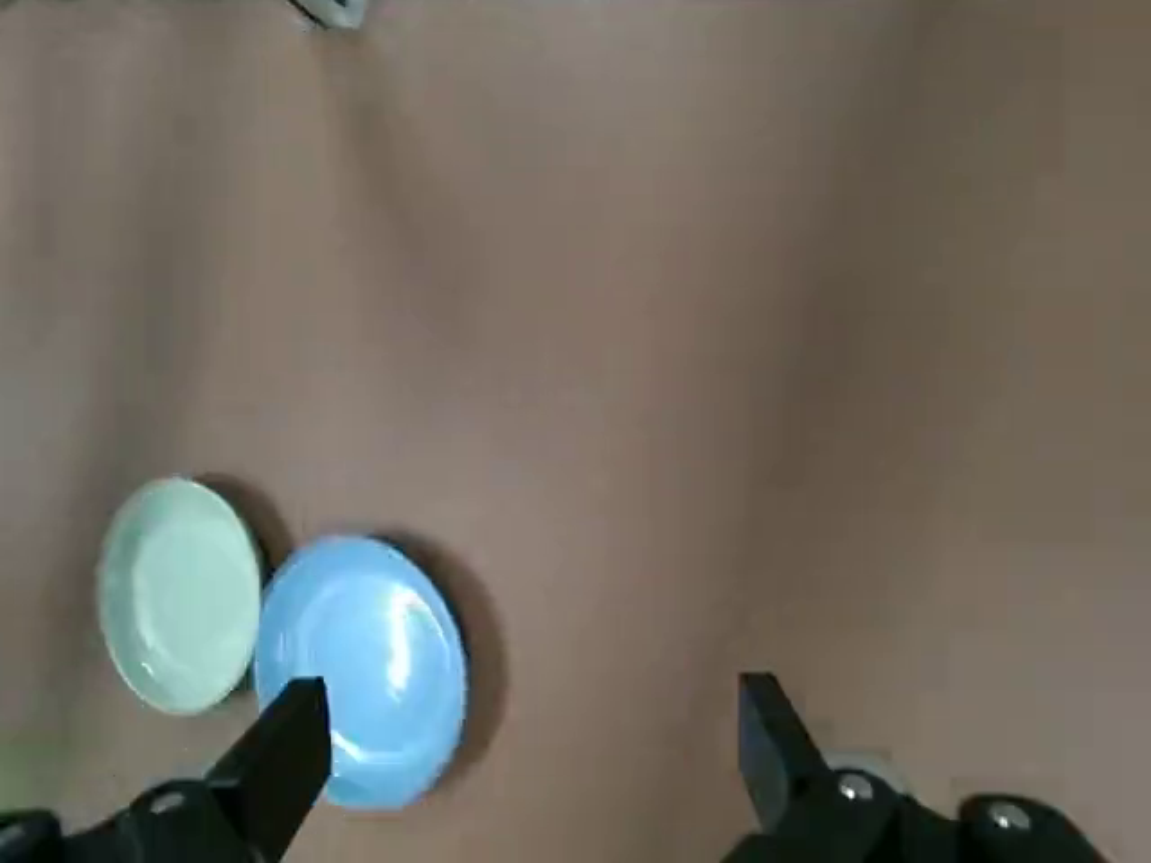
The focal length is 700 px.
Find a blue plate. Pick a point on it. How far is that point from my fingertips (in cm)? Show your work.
Where the fingertips would meet: at (539, 678), depth ≈ 15.6 cm
Blue plate: at (353, 615), depth ≈ 54.0 cm
Forward = object depth - fingertip depth = 54.0 - 15.6 = 38.4 cm
Right of the fingertips ≈ -16.6 cm
Down from the fingertips ≈ 8.6 cm
Straight-line distance = √(forward² + right² + down²) = √(38.4² + (-16.6)² + 8.6²) = 42.7 cm
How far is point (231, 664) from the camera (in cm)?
58.7
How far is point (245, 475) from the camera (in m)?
0.596
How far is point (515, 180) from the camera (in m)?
0.511
